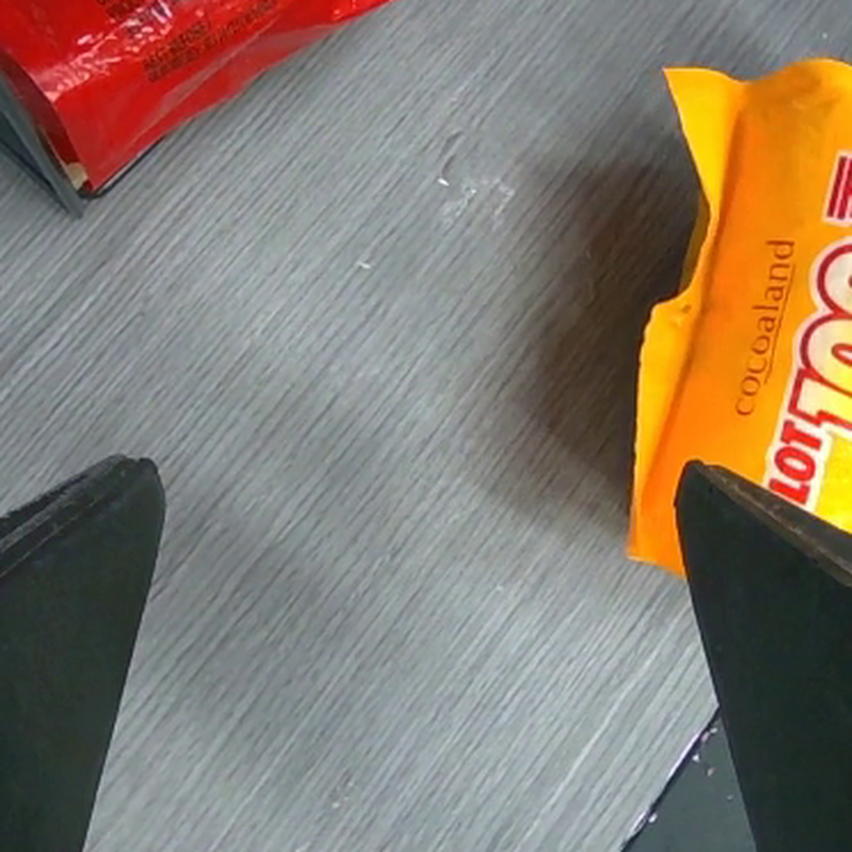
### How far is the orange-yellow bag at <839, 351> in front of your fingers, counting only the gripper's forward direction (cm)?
5.1 cm.

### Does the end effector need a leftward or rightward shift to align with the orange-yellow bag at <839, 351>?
Right.

